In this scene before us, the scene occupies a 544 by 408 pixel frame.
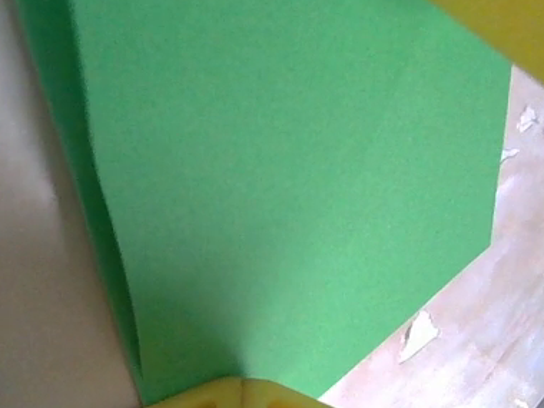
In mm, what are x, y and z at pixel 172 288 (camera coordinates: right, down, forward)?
(-13, 11, 74)

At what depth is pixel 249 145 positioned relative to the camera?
75mm

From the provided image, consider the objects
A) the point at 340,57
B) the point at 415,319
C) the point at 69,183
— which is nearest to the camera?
the point at 69,183

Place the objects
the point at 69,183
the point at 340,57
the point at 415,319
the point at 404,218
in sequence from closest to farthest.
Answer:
1. the point at 69,183
2. the point at 340,57
3. the point at 404,218
4. the point at 415,319

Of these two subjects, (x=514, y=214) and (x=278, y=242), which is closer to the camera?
(x=278, y=242)

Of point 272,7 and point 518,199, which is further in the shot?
point 518,199

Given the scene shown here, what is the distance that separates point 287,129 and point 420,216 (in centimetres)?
4.7

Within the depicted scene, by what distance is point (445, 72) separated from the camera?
0.337 ft

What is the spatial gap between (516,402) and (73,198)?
20.9cm

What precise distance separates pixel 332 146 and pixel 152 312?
0.121 ft

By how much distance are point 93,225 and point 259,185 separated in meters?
0.025

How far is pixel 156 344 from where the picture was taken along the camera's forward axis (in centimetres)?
7.6

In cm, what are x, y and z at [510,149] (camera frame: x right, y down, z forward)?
(5.6, -1.3, 13.7)

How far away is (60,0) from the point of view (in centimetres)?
5.2

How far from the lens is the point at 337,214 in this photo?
94mm

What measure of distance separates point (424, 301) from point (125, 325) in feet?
0.263

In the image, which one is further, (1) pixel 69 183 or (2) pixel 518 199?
(2) pixel 518 199

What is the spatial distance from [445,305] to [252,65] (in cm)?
9.5

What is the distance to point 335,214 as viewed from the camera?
0.094 meters

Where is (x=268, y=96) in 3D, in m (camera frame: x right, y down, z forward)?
(-0.001, -0.014, 0.075)

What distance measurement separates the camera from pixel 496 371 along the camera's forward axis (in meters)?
0.189

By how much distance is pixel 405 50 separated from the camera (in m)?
0.092

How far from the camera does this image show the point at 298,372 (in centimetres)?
10.3
